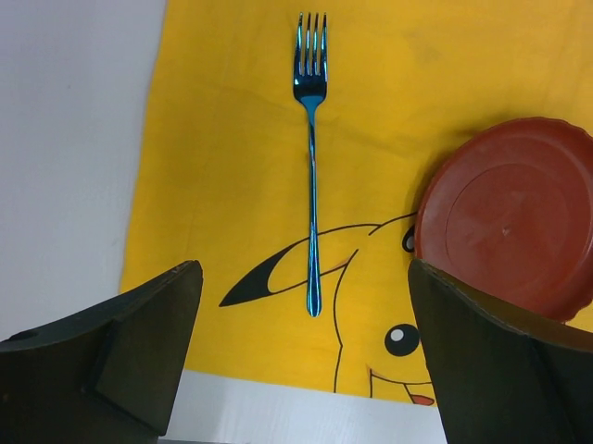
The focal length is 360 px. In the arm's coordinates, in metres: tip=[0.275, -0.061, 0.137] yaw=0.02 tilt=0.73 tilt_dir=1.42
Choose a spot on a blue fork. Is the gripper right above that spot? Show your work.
Blue fork: pixel (309, 85)
Going straight down, the gripper lands at: (281, 224)
Gap right in the picture: about 0.021 m
Gap up in the picture: about 0.099 m
Picture right, in the arm's axes = (cos(yaw), sin(yaw)) = (cos(0.02), sin(0.02)) = (1.000, 0.020)
Picture up, in the arm's axes = (-sin(yaw), cos(yaw)) = (-0.020, 1.000)
Move = gap right * picture right + gap up * picture up = 0.021 * (1.000, 0.020) + 0.099 * (-0.020, 1.000) = (0.019, 0.099) m
Goal = tip + move = (0.275, -0.061) + (0.019, 0.099) = (0.294, 0.038) m
Length of the move = sqrt(0.019^2 + 0.099^2) = 0.101 m
Lined up (within 0.02 m)? 0.101 >= 0.02, so no
